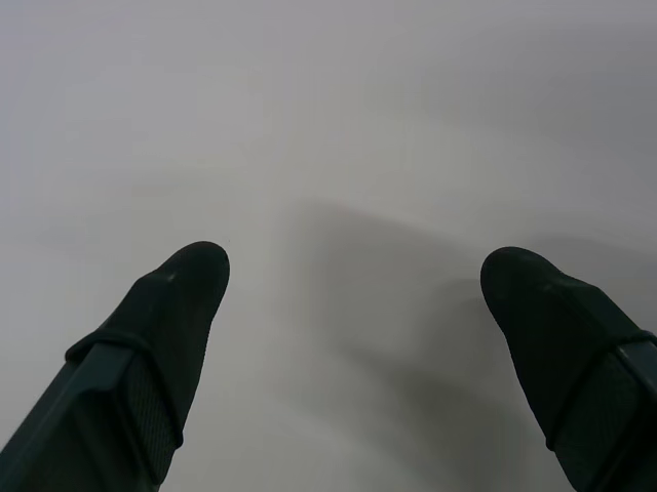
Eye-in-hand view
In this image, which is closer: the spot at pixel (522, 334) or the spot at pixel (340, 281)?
the spot at pixel (522, 334)

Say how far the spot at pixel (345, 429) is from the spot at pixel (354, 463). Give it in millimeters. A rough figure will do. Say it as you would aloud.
eight millimetres

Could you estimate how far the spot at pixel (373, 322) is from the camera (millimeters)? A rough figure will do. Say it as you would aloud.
one hundred fourteen millimetres

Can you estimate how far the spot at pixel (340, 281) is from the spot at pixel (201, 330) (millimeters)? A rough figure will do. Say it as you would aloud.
fifty millimetres

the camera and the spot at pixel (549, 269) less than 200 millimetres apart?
yes

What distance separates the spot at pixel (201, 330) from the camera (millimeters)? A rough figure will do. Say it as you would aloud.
eighty-three millimetres

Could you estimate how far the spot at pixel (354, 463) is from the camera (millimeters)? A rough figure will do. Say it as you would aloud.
ninety-six millimetres

